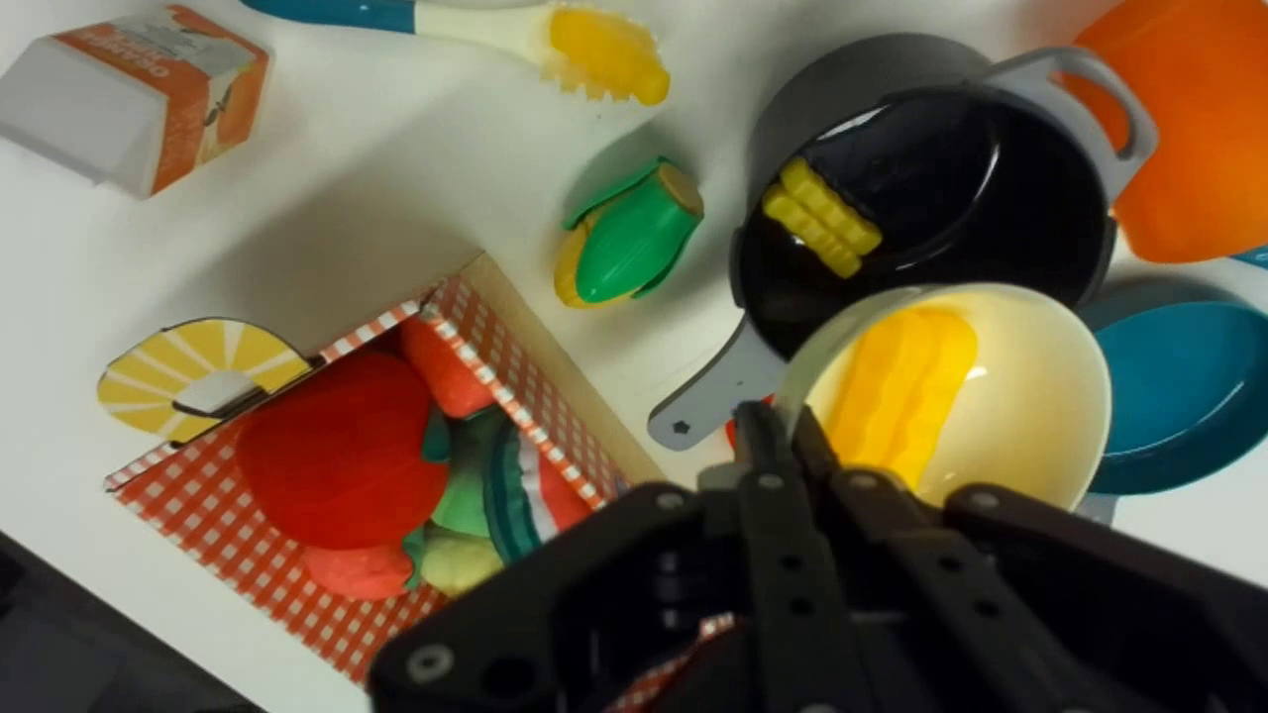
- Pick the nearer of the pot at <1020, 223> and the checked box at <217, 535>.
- Comparing the pot at <1020, 223> with the checked box at <217, 535>, the nearer to the camera is the pot.
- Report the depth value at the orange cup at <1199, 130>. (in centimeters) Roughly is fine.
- From the lens, the orange cup at <1199, 130> is about 23 cm away.
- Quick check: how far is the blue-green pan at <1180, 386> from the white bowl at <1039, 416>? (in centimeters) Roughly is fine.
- Measured in 3D, the distance from the blue-green pan at <1180, 386> to the white bowl at <1039, 416> is 26 cm.
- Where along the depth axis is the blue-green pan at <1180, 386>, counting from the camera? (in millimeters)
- The camera is separated from the blue-green pan at <1180, 386> by 369 mm.
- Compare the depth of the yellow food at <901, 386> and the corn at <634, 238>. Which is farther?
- Of the two, the yellow food at <901, 386> and the corn at <634, 238>, the farther is the corn.
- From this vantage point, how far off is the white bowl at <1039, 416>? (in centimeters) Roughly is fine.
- Relative to the camera, the white bowl at <1039, 416> sits at a depth of 18 cm.
